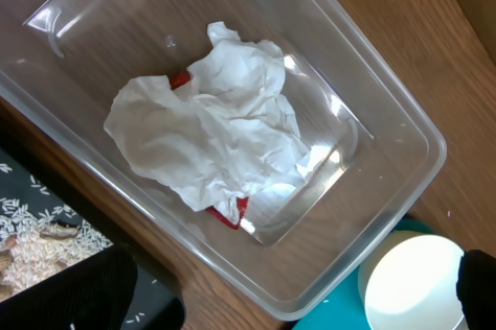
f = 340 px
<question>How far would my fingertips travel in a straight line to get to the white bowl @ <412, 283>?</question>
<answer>32.3 cm.</answer>
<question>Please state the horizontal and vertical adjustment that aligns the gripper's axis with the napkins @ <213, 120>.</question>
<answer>Left 6.8 cm, then down 3.3 cm.</answer>
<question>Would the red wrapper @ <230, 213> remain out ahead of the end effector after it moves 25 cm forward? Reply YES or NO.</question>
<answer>NO.</answer>
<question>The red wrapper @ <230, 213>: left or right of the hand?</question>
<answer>Left.</answer>
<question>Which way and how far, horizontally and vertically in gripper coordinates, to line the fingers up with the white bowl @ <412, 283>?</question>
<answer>Right 12.5 cm, then down 22.7 cm.</answer>
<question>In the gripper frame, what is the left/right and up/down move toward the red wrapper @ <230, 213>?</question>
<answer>Left 5.4 cm, then down 10.1 cm.</answer>
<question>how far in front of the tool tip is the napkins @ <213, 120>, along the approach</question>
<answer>18.4 cm.</answer>
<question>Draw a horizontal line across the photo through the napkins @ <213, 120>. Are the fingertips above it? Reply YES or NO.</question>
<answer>NO.</answer>
